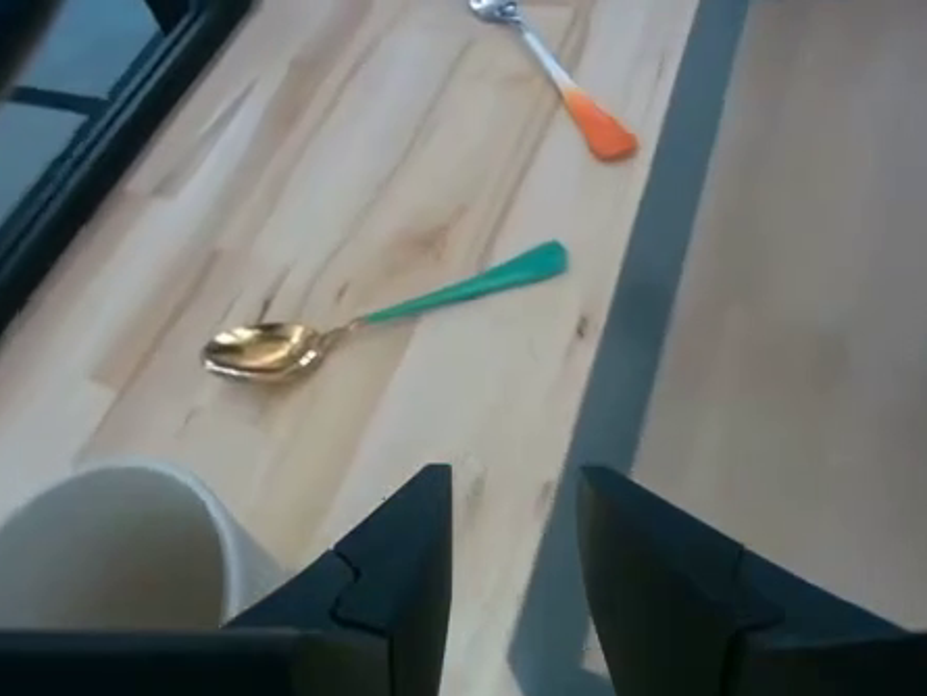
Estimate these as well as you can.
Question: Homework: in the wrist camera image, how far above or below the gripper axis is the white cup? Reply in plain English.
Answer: To line the gripper up with the white cup in its own frame, it must move 5.7cm down.

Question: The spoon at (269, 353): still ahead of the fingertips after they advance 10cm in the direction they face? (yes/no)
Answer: yes

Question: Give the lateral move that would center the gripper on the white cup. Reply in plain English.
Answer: Lining my fingers up with the white cup takes a sideways move of 10.6cm to the left.

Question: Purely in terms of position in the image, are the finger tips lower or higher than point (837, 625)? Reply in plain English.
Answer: In the image, the finger tips appear higher than point (837, 625).

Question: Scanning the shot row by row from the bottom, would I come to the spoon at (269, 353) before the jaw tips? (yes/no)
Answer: No.

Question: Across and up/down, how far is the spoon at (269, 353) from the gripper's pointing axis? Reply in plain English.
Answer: To center the spoon at (269, 353) on the tool axis, the gripper moves 9.8cm to the left and 3.9cm down.

